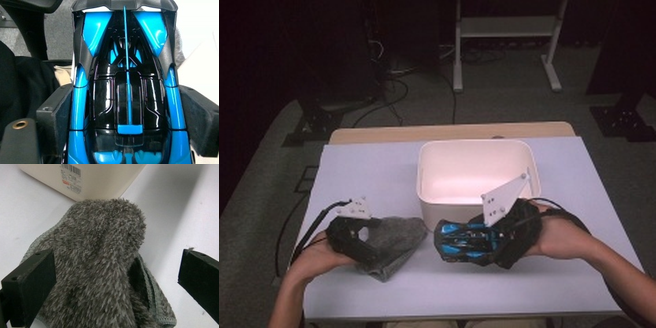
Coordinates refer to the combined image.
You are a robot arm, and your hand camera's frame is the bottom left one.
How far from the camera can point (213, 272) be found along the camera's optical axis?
73 mm

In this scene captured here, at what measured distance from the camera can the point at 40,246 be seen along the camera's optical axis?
136 mm

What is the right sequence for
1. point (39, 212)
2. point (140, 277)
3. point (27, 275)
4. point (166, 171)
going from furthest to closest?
point (166, 171)
point (39, 212)
point (140, 277)
point (27, 275)

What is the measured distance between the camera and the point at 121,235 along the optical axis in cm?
11.8

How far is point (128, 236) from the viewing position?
0.133m

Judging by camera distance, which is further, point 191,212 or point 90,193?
point 191,212

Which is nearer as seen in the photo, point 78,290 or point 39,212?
point 78,290

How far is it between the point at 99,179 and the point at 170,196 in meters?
0.143

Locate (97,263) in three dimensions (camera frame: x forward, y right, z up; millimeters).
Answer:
(108, -9, -13)

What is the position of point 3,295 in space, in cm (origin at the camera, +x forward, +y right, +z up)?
(6.0, -4.4, -2.1)

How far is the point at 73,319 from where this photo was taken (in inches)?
4.12

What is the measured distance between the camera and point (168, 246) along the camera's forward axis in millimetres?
202

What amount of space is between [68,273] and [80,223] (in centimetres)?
5.3

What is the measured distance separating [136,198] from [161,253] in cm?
9.5

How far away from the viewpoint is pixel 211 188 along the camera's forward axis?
27.0 centimetres

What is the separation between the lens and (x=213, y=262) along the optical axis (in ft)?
0.250

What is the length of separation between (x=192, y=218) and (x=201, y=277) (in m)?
0.180
